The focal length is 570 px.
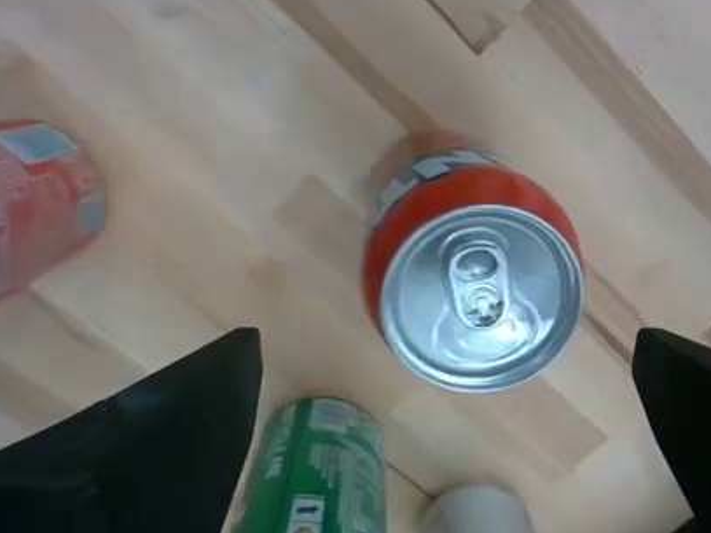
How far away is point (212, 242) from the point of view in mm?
275

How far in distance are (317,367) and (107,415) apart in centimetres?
22.4

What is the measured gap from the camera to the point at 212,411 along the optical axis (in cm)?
8.6

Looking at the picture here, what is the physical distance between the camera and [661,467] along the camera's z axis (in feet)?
0.998

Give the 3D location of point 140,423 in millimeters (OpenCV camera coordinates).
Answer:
(-26, 19, 71)

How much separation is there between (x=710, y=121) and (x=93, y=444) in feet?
0.894

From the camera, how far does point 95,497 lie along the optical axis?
0.200ft

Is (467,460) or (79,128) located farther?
(467,460)

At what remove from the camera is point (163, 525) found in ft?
0.244

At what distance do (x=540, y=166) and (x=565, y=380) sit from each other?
11.4cm

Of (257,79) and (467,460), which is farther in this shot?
(467,460)

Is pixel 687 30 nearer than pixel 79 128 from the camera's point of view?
Yes

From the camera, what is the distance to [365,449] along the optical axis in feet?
0.886

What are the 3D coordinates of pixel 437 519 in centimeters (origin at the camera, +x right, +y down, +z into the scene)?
(4.5, 13.6, 30.3)

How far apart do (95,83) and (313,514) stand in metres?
0.201

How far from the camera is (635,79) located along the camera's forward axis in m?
0.238

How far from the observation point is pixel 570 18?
0.232 metres

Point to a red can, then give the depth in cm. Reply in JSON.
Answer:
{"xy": [474, 266], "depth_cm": 14.4}
